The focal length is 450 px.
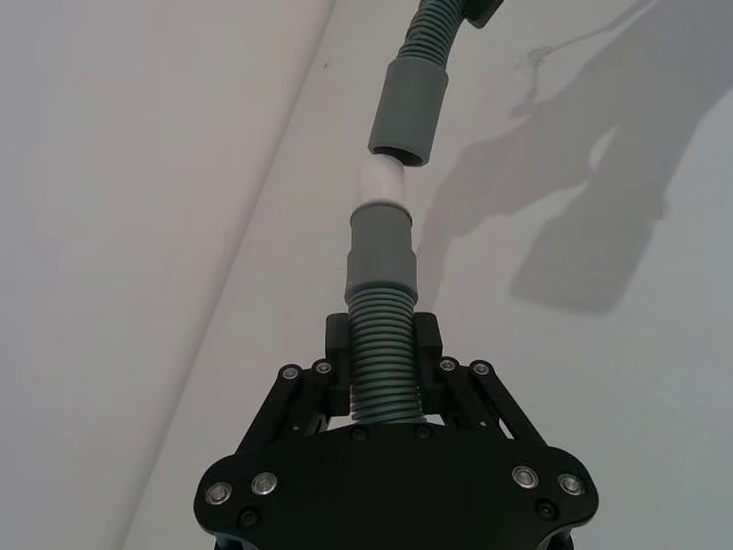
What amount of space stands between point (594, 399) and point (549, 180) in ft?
0.46

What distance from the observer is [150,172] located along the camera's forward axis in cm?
42.5

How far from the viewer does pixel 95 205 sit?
387mm

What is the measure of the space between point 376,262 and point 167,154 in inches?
14.16

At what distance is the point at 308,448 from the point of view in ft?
0.35

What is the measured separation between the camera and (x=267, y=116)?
1.753ft

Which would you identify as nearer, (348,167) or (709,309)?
(709,309)

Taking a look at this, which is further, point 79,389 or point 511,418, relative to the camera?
point 79,389

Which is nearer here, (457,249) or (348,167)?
(457,249)

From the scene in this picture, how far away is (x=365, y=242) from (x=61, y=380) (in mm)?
340

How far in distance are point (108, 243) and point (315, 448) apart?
1.207 feet

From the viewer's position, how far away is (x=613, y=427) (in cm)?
18.8

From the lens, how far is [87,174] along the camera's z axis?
382 millimetres

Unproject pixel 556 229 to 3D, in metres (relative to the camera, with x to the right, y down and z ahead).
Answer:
(0.109, -0.027, 0.258)

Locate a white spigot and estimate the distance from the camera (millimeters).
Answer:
(384, 182), 171 millimeters

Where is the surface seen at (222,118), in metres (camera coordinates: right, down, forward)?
(-0.153, -0.170, 0.483)

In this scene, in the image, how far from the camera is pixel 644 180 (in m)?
0.24

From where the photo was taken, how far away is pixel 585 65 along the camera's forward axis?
31.5cm
